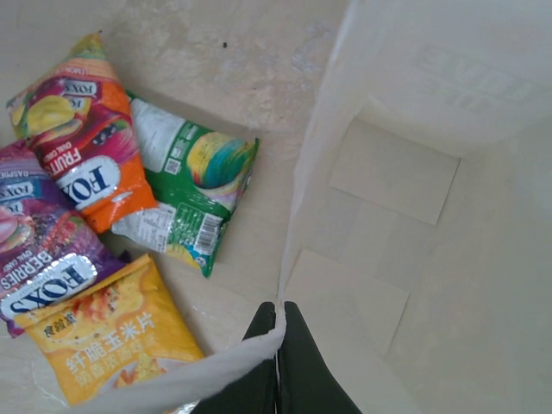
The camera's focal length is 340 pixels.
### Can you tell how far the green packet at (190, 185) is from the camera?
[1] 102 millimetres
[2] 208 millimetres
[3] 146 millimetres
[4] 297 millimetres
4

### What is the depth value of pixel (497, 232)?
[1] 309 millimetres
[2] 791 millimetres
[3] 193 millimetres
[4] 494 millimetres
1

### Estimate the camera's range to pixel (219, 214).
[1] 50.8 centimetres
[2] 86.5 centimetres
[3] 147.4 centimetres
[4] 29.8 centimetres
4

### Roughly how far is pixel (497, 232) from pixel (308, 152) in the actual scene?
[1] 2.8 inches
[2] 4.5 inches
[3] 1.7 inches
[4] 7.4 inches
4

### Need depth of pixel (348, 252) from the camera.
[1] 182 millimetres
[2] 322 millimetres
2

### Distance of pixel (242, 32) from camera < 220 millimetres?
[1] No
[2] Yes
1

